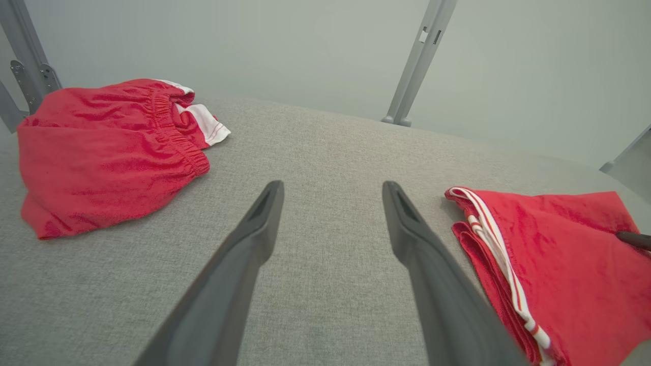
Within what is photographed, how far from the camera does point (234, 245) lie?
0.247 ft

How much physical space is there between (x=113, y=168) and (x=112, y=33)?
58.7cm

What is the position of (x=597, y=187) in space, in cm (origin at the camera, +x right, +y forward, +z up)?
(48.1, 41.6, -2.2)

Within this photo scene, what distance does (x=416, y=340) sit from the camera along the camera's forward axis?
6.73 inches

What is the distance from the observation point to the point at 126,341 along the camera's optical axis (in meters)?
0.138

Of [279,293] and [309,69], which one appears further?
[309,69]

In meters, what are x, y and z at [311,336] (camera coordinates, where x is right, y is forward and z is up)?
(-0.009, 0.161, -0.107)

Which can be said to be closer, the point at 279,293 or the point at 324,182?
the point at 279,293

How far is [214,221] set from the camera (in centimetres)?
20.6

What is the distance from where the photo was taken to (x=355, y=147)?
1.096 ft

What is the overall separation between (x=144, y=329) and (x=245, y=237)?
0.427 ft

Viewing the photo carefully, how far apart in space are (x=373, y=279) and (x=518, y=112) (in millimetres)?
884

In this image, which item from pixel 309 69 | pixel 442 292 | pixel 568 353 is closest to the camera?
pixel 442 292

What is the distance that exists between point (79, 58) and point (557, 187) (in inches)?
40.65

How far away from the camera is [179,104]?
1.016ft

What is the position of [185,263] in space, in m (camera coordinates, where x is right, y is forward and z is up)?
(-0.102, 0.177, -0.064)

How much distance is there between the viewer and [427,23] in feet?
2.007

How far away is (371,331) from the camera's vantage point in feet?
0.558

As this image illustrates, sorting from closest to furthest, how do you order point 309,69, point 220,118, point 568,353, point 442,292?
point 442,292 → point 568,353 → point 220,118 → point 309,69

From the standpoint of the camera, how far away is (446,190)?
283mm

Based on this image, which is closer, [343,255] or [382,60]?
[343,255]

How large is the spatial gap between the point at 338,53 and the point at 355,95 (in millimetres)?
131

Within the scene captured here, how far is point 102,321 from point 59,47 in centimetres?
75.5
